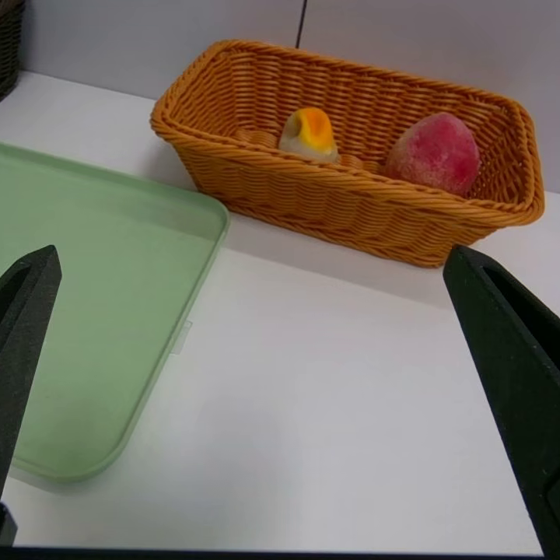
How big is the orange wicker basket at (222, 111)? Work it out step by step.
True size ≈ 28.9 cm
Edges: (153, 112), (543, 198)
Size in the image = √((543 - 153)² + (198 - 112)²) = 399 px
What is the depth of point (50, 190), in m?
0.453
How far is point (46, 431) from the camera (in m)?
0.299
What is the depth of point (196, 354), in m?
0.345
